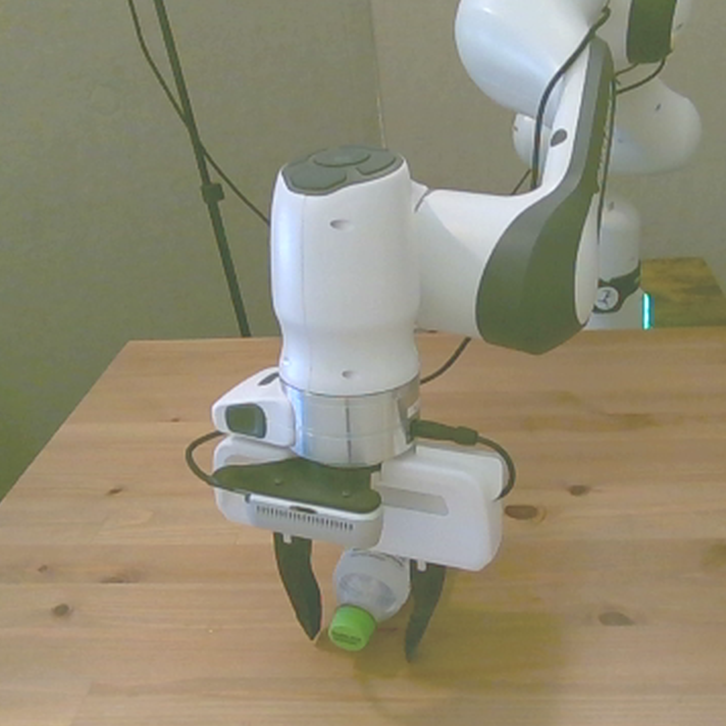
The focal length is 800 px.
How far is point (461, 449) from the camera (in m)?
0.496
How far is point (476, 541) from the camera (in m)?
0.501
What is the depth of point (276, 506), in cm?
54.0
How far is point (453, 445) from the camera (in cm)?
49.7
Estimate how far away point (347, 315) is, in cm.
44.0
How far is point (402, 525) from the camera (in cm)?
51.4
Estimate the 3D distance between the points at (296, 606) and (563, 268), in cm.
31.4
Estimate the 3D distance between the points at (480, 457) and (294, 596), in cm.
19.3
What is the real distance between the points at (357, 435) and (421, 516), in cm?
7.3
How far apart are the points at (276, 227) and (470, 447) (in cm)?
17.3
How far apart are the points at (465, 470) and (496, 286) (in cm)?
11.3
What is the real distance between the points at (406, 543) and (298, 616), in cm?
12.8
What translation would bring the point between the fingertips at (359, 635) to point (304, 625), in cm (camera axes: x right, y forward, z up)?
-4.1, 0.1, 0.7
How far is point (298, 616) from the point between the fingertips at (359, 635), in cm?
4.7
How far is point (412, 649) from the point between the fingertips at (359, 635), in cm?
4.9
